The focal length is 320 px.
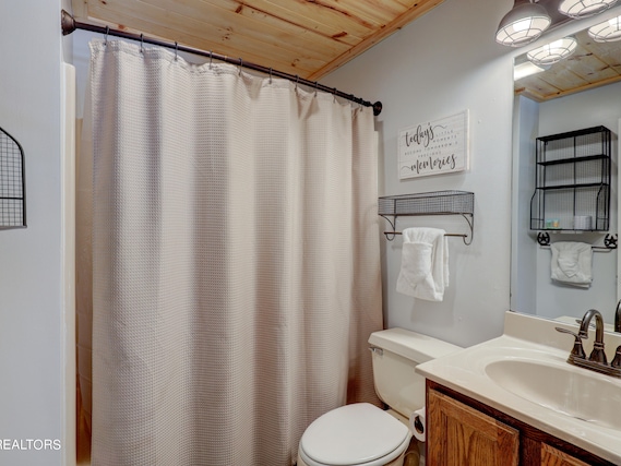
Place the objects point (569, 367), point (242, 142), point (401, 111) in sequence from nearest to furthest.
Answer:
point (569, 367), point (242, 142), point (401, 111)

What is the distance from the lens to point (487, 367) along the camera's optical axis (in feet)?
3.42

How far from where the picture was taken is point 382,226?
1.87 m

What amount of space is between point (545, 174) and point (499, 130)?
0.25m

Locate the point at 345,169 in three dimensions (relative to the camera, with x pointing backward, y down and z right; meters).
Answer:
(-1.73, -0.35, 0.19)

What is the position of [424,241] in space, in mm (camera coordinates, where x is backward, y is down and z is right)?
(-1470, 41, 529)

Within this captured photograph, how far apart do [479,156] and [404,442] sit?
123cm

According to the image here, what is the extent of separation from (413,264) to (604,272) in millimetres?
663

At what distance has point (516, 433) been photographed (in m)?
0.78

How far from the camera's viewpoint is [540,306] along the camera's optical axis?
121cm

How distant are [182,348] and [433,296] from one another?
110 cm

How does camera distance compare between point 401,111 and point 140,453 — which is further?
point 401,111

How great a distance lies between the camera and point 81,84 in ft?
5.15

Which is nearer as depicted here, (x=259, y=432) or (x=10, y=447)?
(x=10, y=447)

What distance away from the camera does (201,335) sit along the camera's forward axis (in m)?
1.36

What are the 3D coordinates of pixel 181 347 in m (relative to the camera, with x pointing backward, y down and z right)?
(-1.31, 0.47, -0.53)

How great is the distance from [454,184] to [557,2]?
72 cm

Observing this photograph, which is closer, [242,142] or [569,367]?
[569,367]

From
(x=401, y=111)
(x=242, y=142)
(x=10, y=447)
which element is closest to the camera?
(x=10, y=447)

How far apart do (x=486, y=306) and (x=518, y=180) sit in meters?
0.54

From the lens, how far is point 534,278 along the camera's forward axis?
1246 mm

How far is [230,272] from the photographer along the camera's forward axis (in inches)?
53.2

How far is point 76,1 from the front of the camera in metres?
1.53
